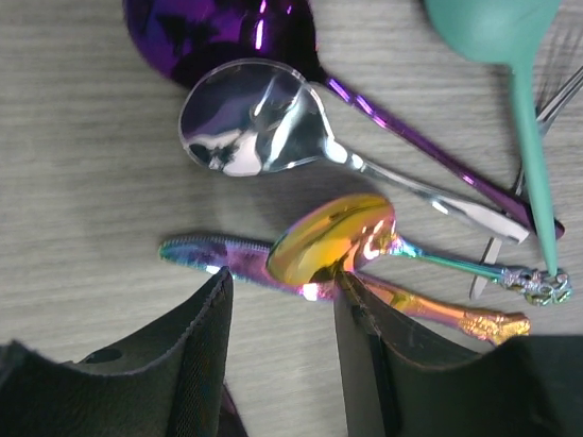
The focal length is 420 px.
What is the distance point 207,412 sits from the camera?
0.094 m

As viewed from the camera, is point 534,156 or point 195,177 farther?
point 534,156

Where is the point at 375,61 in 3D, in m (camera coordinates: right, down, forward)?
(0.026, -0.049, 0.131)

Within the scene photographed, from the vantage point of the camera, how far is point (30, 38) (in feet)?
0.341

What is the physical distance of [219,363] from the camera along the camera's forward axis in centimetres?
11.1

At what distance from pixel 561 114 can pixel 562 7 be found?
0.140 ft

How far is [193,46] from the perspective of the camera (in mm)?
98

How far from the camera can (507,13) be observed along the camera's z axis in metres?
0.119

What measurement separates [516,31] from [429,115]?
1.44 inches

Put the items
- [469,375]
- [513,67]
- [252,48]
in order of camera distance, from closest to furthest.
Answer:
[469,375], [252,48], [513,67]

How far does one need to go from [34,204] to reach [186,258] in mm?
51

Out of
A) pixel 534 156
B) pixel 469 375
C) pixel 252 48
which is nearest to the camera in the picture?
pixel 469 375

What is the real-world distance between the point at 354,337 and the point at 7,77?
10.9 cm

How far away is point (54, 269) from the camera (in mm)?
142

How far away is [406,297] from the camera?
0.199 meters

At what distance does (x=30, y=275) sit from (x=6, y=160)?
4.3 cm

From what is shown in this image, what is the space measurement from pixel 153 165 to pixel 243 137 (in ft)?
0.123

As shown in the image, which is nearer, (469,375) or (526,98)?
(469,375)

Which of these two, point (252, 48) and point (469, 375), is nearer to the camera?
point (469, 375)

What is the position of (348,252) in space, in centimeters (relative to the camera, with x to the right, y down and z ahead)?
(2.0, 1.2, 14.5)

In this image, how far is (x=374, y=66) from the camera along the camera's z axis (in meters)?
0.132

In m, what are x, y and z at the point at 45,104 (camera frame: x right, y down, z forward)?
(-0.067, -0.031, 0.113)

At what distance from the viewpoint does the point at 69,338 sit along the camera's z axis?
16.0 centimetres
